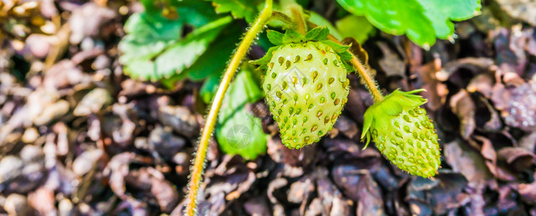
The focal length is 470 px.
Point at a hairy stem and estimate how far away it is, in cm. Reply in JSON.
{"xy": [360, 71], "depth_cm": 10.7}
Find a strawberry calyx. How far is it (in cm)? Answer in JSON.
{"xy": [303, 39], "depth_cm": 10.1}
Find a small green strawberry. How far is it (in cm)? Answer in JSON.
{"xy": [305, 83], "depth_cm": 9.6}
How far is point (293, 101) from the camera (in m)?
0.097
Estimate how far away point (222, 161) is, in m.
0.138
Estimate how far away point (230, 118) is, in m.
0.140
